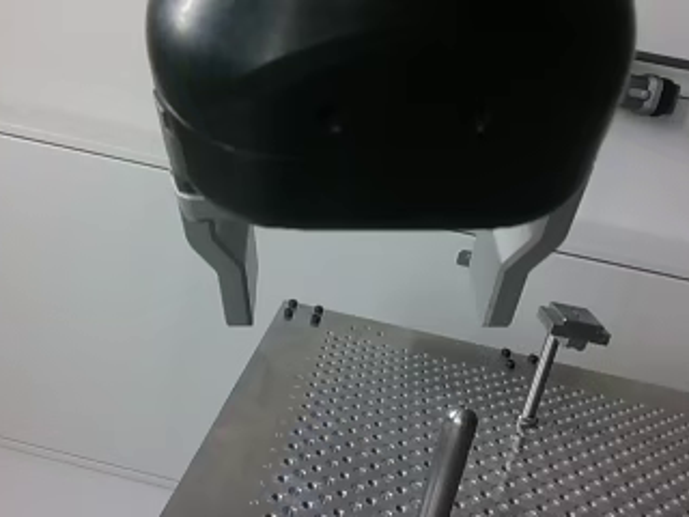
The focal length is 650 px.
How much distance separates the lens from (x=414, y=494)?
0.444 meters

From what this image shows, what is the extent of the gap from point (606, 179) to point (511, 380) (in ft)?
2.743

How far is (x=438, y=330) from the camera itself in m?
1.207

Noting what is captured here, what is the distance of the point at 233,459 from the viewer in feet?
1.437

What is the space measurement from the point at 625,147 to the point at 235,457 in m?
1.152

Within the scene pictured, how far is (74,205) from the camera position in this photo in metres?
1.218

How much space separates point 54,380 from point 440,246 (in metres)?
0.837

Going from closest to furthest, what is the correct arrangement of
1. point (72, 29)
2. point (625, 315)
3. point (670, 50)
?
point (625, 315)
point (670, 50)
point (72, 29)

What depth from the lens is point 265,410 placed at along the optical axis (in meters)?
0.508

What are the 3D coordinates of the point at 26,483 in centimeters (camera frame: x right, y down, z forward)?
(-64.6, 45.8, 130.1)

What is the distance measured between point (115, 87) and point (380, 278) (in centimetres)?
71.8

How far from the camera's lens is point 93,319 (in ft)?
4.217

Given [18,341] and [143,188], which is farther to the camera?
[18,341]

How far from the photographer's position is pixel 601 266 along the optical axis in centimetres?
114.6

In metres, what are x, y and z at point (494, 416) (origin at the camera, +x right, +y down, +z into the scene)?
(0.132, 0.140, 0.578)

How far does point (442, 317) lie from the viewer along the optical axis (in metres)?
1.201

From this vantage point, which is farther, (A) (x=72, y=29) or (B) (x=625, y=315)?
(A) (x=72, y=29)

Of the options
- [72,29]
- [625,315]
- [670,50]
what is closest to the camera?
[625,315]

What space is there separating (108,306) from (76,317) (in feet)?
0.251

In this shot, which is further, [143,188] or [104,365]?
[104,365]

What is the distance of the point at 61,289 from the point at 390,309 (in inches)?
25.54

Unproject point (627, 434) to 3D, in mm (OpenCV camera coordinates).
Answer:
(256, 159, 601)

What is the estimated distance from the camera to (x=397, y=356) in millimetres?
660
